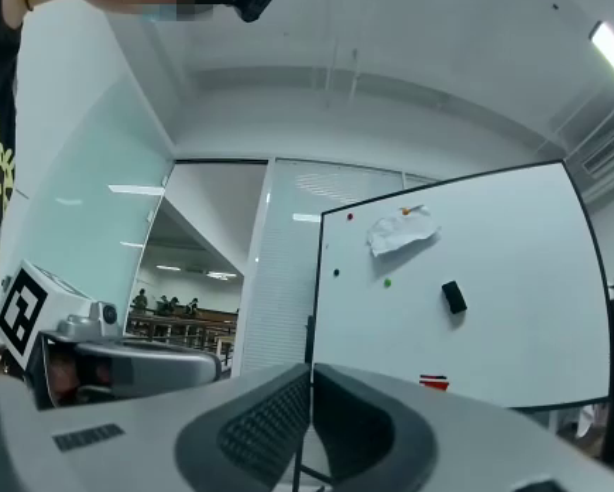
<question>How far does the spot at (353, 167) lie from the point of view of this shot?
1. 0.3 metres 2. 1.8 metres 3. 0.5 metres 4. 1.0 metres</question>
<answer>2</answer>
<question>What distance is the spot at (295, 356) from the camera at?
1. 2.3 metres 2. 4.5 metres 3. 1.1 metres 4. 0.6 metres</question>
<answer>3</answer>
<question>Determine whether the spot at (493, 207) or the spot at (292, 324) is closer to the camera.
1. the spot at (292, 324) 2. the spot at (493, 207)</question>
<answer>2</answer>
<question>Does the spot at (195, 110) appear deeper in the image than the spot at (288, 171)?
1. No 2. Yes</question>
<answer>2</answer>
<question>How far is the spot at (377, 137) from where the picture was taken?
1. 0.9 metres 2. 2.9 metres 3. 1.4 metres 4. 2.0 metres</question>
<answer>4</answer>
